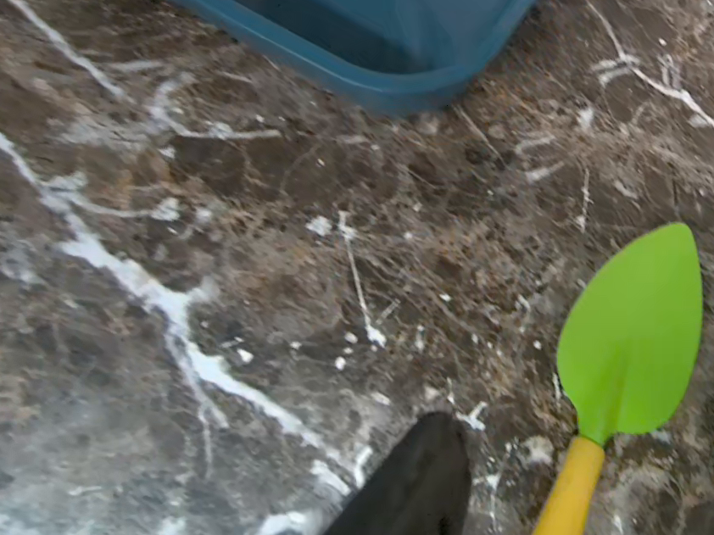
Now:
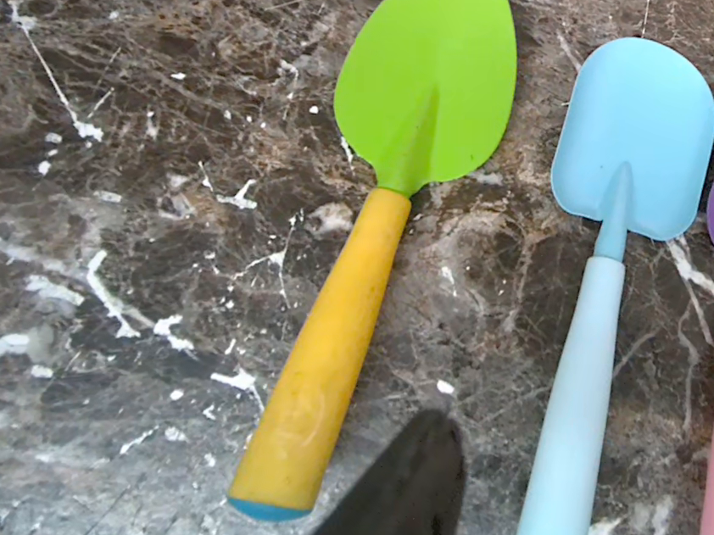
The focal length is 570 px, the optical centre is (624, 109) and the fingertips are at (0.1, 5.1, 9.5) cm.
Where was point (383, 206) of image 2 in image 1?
[589, 457]
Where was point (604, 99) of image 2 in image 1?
out of view
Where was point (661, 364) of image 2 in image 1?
out of view
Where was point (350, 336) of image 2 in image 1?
out of view
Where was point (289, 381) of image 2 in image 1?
out of view
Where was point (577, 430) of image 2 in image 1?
out of view
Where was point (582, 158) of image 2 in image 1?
out of view
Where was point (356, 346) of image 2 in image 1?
out of view
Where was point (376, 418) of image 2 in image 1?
out of view
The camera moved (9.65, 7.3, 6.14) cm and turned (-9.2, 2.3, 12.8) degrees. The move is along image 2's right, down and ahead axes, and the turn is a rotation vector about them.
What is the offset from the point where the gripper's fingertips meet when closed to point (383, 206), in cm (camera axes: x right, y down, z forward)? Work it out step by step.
Match in image 1: (589, 457)
Lens distortion: small
With the camera's turn undone = (589, 457) rotated by (9.2, -2.3, -12.8) degrees = (632, 344)
Shift in x = 632 − 383 = 249 px
Pixels from centre = 632 − 624 = 8 px
Depth = (focal length × move right − pixels from centre × move ahead) ÷ shift = (570 × 9.65 − 8 × 6.14) ÷ 249 = (5500.5 − 49.12) ÷ 249 = 5451.38 ÷ 249 = 21.9 cm
Right of the camera ≈ -9.3 cm
Down from the camera ≈ 3.5 cm
From the fingertips = (right, down, depth) − fingertips = (-9.3, 3.5, 21.9) − (0.1, 5.1, 9.5) = (-9.4, -1.6, 12.4) cm
Between the fingers? no
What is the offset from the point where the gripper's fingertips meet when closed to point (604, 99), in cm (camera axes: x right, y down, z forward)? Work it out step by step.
Match in image 1: out of view, so can't triangulate
Depth by eye ≈ 26.5 cm
Right of the camera = (x − centre x) × depth ÷ focal length = (604 − 624) × 26.5 ÷ 570 = -0.9 cm
Down from the camera = (y − centre y) × depth ÷ focal length = (99 − 109) × 26.5 ÷ 570 = -0.5 cm
From the fingertips = (right, down, depth) − fingertips = (-0.9, -0.5, 26.5) − (0.1, 5.1, 9.5) = (-1.0, -5.6, 17.0) cm
Between the fingers? no
